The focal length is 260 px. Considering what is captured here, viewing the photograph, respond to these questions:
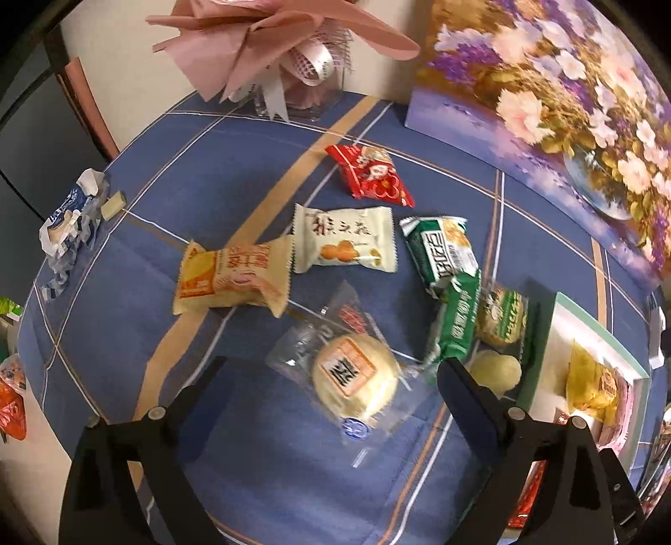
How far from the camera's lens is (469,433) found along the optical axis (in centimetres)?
7.3

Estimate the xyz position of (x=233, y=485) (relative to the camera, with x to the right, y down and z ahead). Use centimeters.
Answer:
(-7.9, 15.6, 14.7)

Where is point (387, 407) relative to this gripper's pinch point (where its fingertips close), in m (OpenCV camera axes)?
(0.032, 0.037, 0.010)

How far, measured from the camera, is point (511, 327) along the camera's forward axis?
0.180m

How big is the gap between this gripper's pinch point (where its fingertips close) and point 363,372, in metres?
0.026

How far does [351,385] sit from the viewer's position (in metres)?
0.143

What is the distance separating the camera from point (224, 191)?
0.260 meters

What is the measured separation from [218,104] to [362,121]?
284 mm

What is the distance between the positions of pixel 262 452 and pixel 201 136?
0.424 m

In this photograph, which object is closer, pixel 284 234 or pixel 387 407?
pixel 387 407

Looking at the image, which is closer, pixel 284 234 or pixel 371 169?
pixel 371 169

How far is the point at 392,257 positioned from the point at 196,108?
48.2cm

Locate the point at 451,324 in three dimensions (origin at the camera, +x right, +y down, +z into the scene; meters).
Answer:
(0.079, 0.025, 0.160)

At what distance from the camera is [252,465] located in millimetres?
155

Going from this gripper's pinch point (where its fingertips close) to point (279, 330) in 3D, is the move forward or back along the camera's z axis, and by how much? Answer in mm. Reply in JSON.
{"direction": "forward", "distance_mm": 69}

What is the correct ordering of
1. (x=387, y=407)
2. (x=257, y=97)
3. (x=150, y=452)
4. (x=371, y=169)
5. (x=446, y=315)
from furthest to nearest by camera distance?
(x=257, y=97), (x=371, y=169), (x=446, y=315), (x=387, y=407), (x=150, y=452)

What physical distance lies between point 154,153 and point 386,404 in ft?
1.544

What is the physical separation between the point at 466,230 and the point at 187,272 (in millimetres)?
270

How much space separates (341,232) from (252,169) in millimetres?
153

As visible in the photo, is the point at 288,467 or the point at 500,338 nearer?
the point at 288,467

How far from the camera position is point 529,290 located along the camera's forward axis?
0.214 m

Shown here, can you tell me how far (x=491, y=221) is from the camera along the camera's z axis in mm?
247

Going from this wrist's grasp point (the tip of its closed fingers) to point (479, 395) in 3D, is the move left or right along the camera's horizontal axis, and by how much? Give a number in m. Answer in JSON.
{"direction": "right", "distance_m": 0.052}

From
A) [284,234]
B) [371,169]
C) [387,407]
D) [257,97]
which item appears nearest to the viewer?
[387,407]

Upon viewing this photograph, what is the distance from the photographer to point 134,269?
221 millimetres

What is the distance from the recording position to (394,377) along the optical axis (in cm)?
14.4

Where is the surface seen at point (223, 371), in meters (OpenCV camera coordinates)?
(-0.046, 0.035, 0.095)
